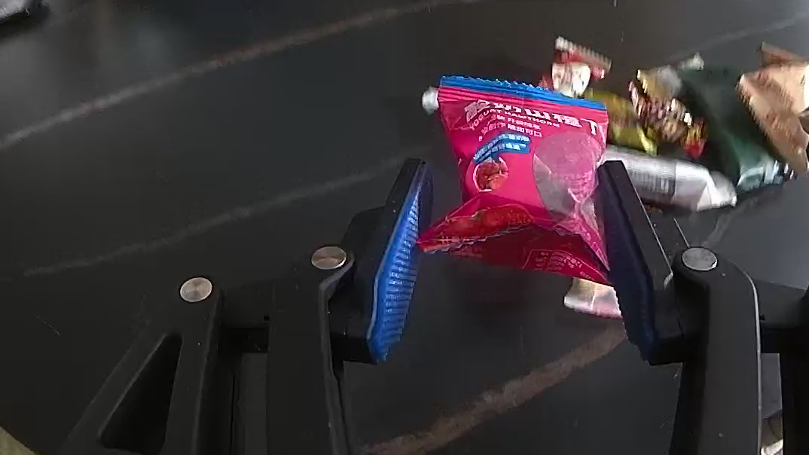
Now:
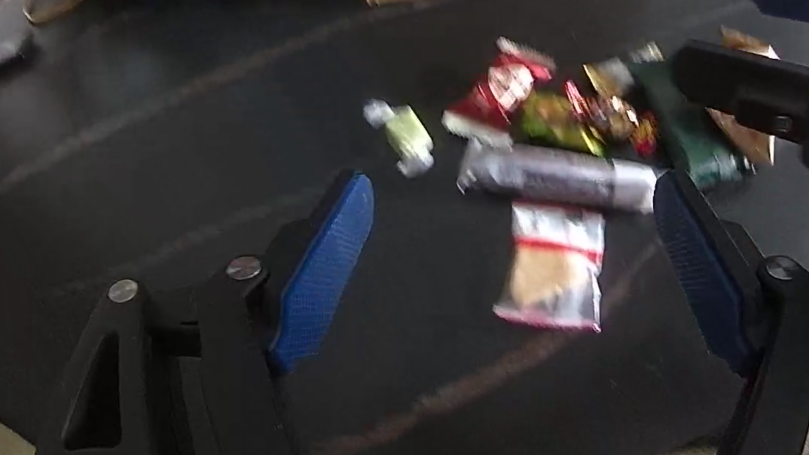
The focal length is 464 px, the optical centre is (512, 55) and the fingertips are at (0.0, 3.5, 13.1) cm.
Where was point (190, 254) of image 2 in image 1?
[215, 237]
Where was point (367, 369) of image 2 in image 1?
[425, 366]
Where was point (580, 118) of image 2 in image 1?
[639, 118]
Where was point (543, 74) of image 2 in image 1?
[599, 74]
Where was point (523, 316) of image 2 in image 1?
[592, 308]
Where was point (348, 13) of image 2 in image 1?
out of view
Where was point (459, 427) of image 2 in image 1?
[517, 425]
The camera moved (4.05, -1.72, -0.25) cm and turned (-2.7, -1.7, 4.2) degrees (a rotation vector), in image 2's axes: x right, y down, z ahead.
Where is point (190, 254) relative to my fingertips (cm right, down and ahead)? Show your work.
In image 1: (215, 237)
Lens distortion: too large to triangulate
Estimated depth ~ 18.0 cm
Right of the camera ~ -16.6 cm
Down from the camera ~ 10.3 cm
From the fingertips = (right, down, depth) - fingertips = (-16.6, 10.3, 18.0) - (0.0, 3.5, 13.1) = (-16.6, 6.8, 4.9) cm
Between the fingers? no
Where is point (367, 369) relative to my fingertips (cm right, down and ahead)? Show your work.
In image 1: (425, 366)
Lens distortion: too large to triangulate
Estimated depth ~ 15.6 cm
Right of the camera ~ -6.1 cm
Down from the camera ~ 13.3 cm
From the fingertips = (right, down, depth) - fingertips = (-6.1, 13.3, 15.6) - (0.0, 3.5, 13.1) = (-6.1, 9.8, 2.5) cm
Between the fingers? no
